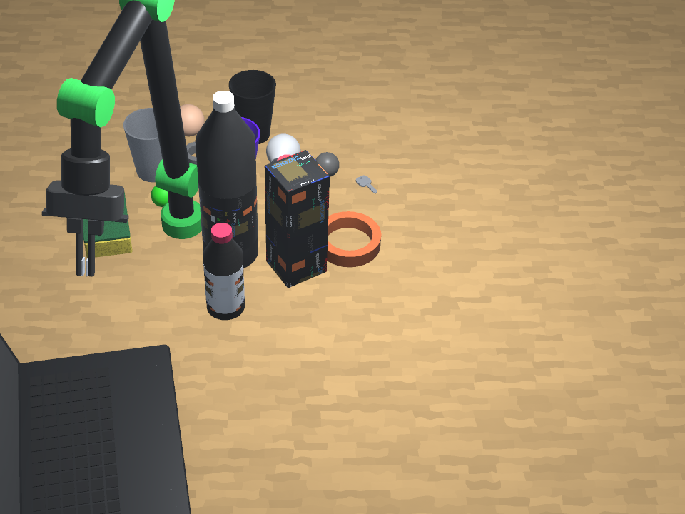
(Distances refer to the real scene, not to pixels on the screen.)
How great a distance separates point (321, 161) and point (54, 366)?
578mm

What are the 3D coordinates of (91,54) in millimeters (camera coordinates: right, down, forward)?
(-479, -386, 2248)

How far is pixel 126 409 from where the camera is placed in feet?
5.418

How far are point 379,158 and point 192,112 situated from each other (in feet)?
1.101

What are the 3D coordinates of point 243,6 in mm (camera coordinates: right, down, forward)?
(-199, -505, 2377)

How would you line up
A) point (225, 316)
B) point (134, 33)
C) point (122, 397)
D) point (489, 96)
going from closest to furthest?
point (134, 33) → point (122, 397) → point (225, 316) → point (489, 96)

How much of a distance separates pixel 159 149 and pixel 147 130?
7.3 cm

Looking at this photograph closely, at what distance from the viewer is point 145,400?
1663 mm

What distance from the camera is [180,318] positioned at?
1788 millimetres

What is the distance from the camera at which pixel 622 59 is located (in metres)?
2.293

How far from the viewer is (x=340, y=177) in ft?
6.645

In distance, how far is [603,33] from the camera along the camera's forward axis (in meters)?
2.352

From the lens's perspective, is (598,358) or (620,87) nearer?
(598,358)

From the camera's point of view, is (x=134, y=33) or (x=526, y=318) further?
(x=526, y=318)

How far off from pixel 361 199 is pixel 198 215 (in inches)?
11.09

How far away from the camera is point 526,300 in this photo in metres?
1.838

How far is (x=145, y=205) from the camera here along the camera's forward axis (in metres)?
1.961
